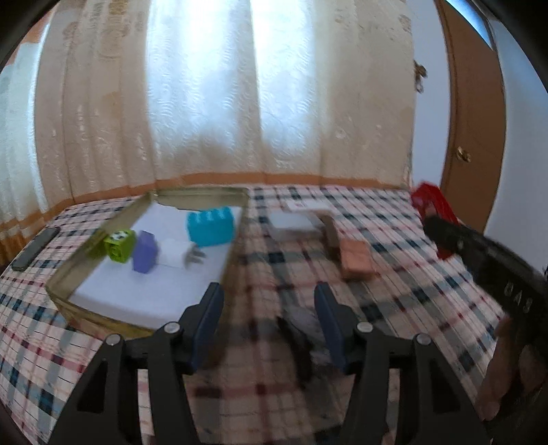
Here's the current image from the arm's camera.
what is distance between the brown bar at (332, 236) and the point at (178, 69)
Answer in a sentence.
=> The actual distance between the brown bar at (332, 236) and the point at (178, 69) is close to 19.6 inches.
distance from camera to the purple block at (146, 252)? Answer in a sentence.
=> In camera coordinates, the purple block at (146, 252) has a depth of 8.2 inches.
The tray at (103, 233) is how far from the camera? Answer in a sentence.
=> The image puts the tray at (103, 233) at a depth of 9.0 inches.
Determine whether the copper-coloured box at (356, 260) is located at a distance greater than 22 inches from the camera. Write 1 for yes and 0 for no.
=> 0
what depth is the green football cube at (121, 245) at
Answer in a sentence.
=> The green football cube at (121, 245) sits 8.7 inches from the camera.
